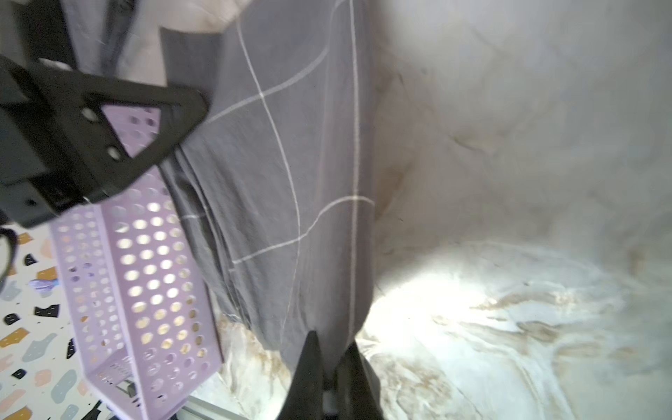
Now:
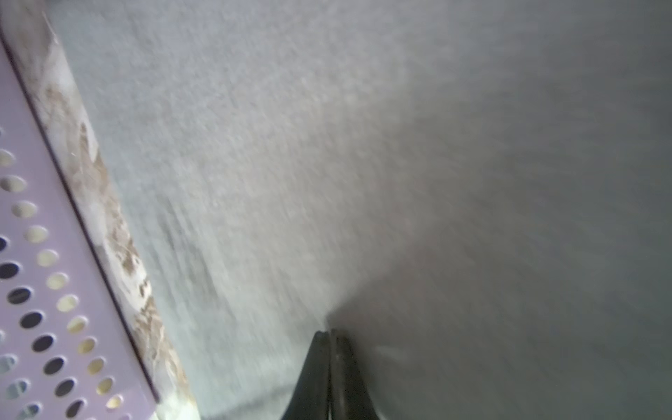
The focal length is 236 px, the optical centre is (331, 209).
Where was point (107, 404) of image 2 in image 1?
[197, 354]
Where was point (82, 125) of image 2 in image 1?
hidden
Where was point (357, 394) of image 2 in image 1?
on the gripper
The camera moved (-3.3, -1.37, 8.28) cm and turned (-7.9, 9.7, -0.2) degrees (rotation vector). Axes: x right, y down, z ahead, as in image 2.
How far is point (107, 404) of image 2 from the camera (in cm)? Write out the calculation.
In image 1: (197, 354)
Lens distortion: small, but non-square pixels can throw off triangulation
Estimated depth: about 15.7 cm
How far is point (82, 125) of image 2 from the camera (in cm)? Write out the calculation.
In image 1: hidden, so can't triangulate
Estimated depth: about 13.8 cm
